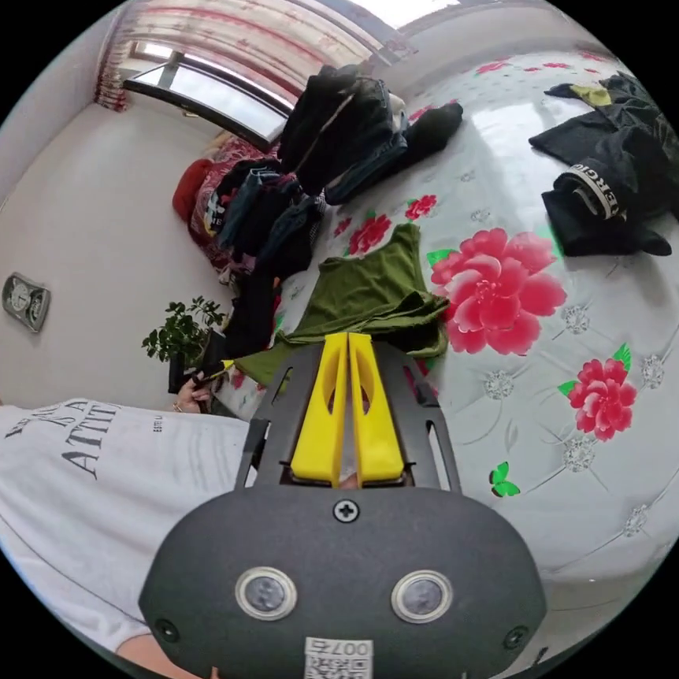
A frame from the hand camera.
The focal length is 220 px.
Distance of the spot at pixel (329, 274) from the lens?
It's roughly 72.9 cm from the lens.
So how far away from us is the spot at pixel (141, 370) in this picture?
It's 128.4 cm away.
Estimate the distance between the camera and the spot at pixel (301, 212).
The camera is 90.6 cm from the spot at pixel (301, 212).
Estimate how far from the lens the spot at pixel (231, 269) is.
It's roughly 159.2 cm from the lens.
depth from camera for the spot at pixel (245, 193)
Maybe 80.3 cm.
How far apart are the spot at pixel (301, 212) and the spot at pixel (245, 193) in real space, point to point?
It comes to 27.0 cm.
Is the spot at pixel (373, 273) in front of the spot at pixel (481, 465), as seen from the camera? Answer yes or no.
no
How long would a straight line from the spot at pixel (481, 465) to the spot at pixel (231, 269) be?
Around 185.8 cm.
